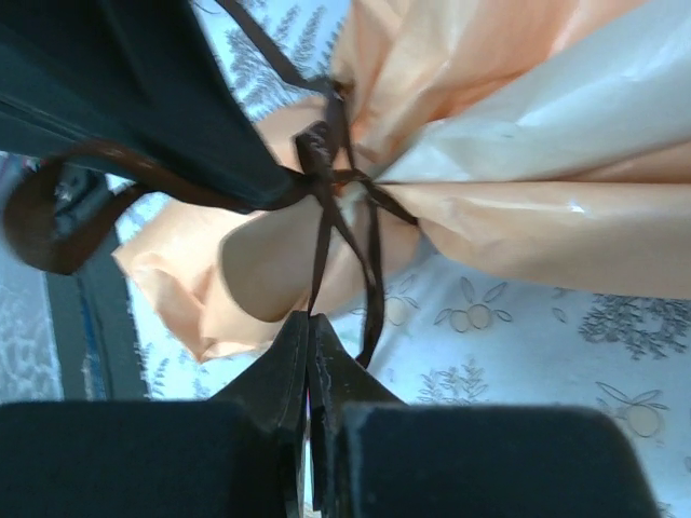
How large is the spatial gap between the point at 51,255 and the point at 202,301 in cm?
10.9

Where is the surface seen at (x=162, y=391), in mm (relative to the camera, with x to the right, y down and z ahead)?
(-121, 87, 297)

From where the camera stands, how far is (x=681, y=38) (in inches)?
3.91

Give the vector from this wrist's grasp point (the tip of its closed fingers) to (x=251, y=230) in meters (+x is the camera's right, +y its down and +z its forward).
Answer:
(-0.020, -0.029, 0.003)

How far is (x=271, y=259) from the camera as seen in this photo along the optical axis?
0.159 m

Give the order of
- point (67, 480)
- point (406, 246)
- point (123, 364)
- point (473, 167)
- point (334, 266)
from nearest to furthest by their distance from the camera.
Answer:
1. point (67, 480)
2. point (473, 167)
3. point (334, 266)
4. point (406, 246)
5. point (123, 364)

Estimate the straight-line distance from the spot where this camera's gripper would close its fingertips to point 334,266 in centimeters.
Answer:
2.7

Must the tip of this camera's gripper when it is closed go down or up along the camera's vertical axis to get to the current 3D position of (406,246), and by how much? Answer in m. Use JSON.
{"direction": "up", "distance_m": 0.025}

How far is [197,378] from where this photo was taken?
279 millimetres

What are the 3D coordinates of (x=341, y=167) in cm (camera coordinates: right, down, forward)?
(-0.2, -3.1, 15.9)

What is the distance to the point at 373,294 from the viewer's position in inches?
7.09

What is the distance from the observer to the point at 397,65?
0.153 metres

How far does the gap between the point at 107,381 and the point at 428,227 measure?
0.291m

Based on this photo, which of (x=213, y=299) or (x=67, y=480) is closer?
(x=67, y=480)

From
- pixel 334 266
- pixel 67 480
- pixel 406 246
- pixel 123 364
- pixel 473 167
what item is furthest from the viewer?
pixel 123 364

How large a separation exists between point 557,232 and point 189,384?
0.234 metres

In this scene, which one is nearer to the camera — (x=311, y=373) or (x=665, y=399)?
(x=311, y=373)

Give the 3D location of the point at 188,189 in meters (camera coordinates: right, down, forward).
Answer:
(-0.036, -0.016, 0.105)

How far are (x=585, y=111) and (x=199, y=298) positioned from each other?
0.148 m

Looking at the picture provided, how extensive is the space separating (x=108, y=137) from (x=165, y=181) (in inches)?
0.57

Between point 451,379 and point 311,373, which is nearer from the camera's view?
point 311,373

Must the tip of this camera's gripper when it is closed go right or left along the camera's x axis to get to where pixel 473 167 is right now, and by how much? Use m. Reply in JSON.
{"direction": "right", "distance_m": 0.049}

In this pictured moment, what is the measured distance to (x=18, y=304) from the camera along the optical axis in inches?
16.64

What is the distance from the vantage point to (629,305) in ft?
0.524

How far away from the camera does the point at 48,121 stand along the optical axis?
0.301 feet

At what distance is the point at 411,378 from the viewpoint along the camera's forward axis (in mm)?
202

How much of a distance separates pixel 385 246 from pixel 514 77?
0.072 meters
